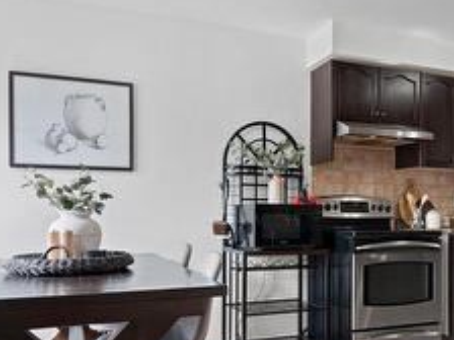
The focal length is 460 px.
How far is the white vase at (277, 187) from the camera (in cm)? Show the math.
Edges: (277, 173), (277, 204)
Physical size ≈ 23.7 cm
Size in pixels = 204 - 173 = 31 px
Depth = focal length * physical size / size in pixels = 460 * 23.7 / 31 = 351.7 cm
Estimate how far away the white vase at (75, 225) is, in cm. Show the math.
Edges: (47, 232), (102, 232)
Physical size ≈ 23.5 cm
Size in pixels = 102 - 47 = 55 px
Depth = focal length * physical size / size in pixels = 460 * 23.5 / 55 = 196.5 cm
